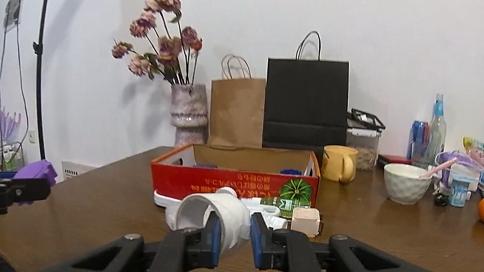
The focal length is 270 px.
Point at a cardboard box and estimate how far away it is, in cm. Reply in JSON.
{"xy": [245, 162], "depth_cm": 72.2}
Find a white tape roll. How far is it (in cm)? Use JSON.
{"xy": [234, 216], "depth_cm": 14.5}
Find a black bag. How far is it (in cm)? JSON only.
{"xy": [305, 93], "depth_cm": 77.1}
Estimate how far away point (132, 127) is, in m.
1.137
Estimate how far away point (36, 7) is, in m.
1.244
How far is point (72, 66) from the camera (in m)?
1.200
